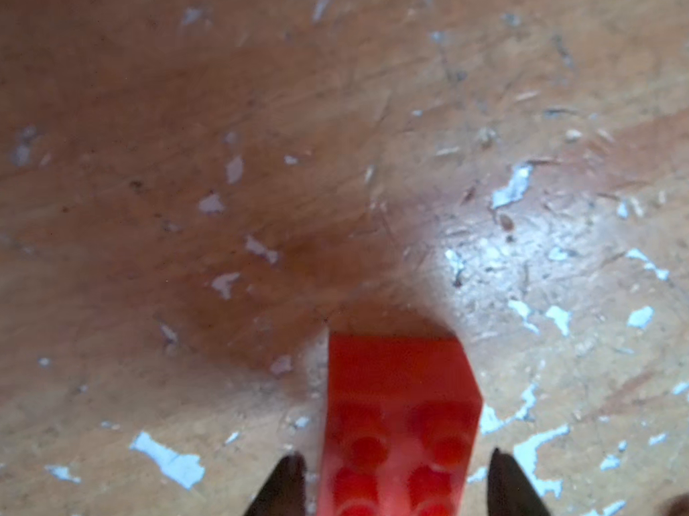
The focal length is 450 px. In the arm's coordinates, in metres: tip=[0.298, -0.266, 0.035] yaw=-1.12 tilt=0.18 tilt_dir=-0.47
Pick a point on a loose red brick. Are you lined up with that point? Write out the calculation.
Loose red brick: at (398, 480)
Going straight down, the gripper lands at: (388, 475)
Gap right in the picture ≈ 0.002 m
Gap up in the picture ≈ 0.004 m
Picture right, in the arm's axes = (cos(yaw), sin(yaw)) = (cos(-1.12), sin(-1.12)) = (0.436, -0.900)
Picture up, in the arm's axes = (-sin(yaw), cos(yaw)) = (0.900, 0.436)
Move = gap right × picture right + gap up × picture up = 0.002 × (0.436, -0.900) + 0.004 × (0.900, 0.436) = (0.004, 0.000) m
Target = tip + move = (0.298, -0.266) + (0.004, 0.000) = (0.302, -0.266) m
Length of the move = √(0.004² + 0.000²) = 0.004 m
Lined up (within 0.02 m)? 0.004 < 0.02, so yes
